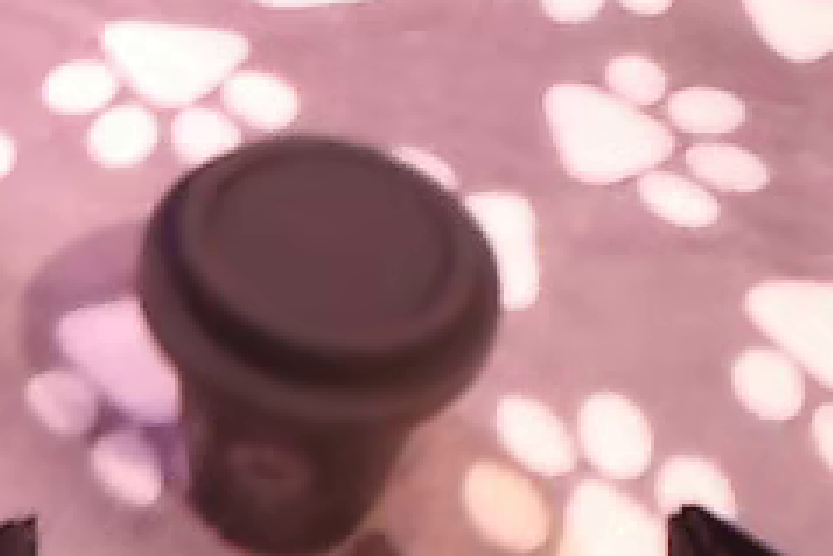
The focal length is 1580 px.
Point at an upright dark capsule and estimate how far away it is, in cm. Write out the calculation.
Location: (320, 337)
Edge pixels: (150, 220), (418, 428)
Size in pixels = sqrt((418 - 150)^2 + (428 - 220)^2) = 339 px
Actual size ≈ 3.3 cm
Distance from the camera = focal length * actual size / size in pixels = 1580 * 3.3 / 339 = 15.4 cm
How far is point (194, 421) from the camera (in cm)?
16.0
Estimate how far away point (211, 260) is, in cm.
14.7
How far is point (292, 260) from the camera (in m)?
0.149
